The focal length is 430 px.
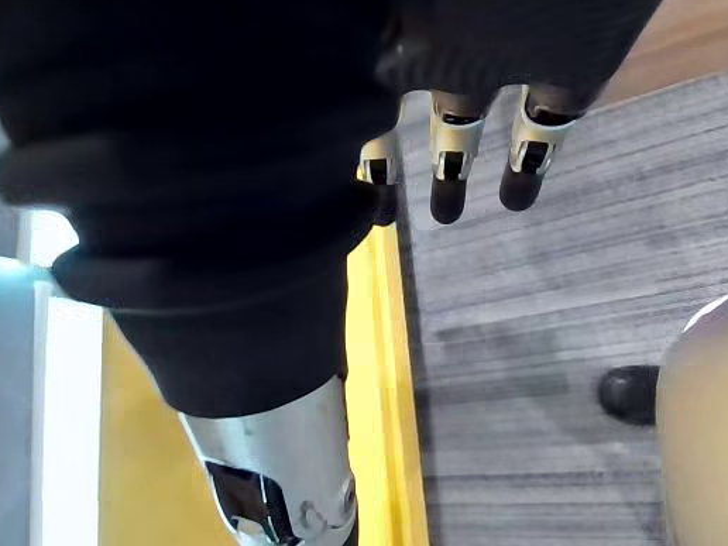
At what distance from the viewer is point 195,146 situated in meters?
0.05

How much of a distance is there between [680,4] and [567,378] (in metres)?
0.43

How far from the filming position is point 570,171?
0.63m

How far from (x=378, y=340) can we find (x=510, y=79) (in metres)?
0.41

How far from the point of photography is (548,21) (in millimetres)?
61

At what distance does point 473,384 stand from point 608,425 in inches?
7.02

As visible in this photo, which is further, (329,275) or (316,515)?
(316,515)

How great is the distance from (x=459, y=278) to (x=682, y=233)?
0.29 m

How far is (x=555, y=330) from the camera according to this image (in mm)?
576

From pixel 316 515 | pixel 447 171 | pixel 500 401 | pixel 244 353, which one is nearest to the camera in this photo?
pixel 244 353

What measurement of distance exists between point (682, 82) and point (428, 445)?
0.58 metres

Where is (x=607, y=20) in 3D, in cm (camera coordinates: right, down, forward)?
(3.5, -3.6, 6.4)

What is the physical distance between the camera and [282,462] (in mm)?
79

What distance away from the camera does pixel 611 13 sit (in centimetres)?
6.3

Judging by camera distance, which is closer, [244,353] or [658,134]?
[244,353]

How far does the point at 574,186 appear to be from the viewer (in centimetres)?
61.7

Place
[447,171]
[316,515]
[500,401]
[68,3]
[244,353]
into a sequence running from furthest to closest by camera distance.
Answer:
[500,401] > [447,171] > [316,515] > [244,353] > [68,3]

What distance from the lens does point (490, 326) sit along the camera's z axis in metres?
0.61

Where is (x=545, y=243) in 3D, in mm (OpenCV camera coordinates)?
(262, -43, 614)

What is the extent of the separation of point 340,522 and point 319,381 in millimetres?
42

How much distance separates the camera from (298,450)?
0.08 m

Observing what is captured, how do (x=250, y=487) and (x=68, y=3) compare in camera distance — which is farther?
(x=250, y=487)

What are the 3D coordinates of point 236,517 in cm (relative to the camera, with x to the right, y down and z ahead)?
(-2.6, 4.9, 8.4)
